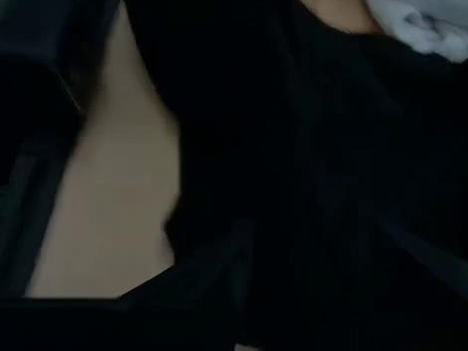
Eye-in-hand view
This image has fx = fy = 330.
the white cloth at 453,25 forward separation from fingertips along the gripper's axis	0.233 meters.
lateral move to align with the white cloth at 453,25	0.150 meters to the right.
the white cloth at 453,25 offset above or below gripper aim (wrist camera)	0.080 meters up.
